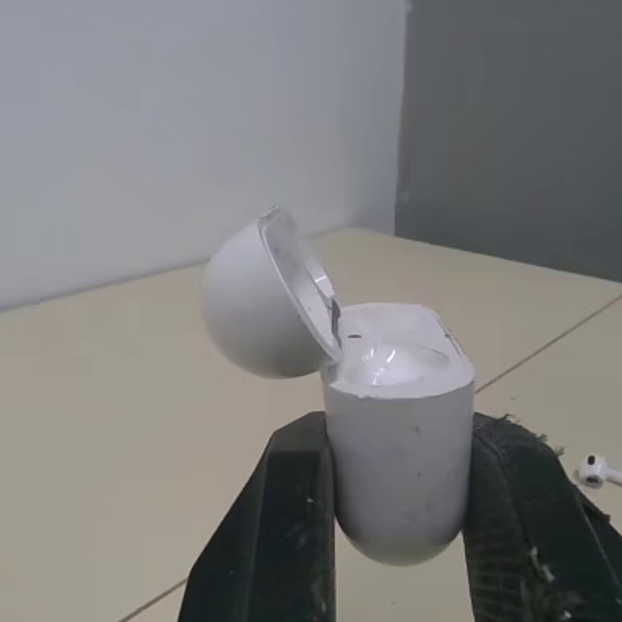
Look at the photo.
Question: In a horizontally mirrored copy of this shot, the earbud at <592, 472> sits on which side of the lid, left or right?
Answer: left

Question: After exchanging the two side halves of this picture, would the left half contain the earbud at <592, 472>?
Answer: yes

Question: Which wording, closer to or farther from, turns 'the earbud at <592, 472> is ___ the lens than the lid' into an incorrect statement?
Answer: closer to

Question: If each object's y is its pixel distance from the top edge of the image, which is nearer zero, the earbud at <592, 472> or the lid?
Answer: the lid

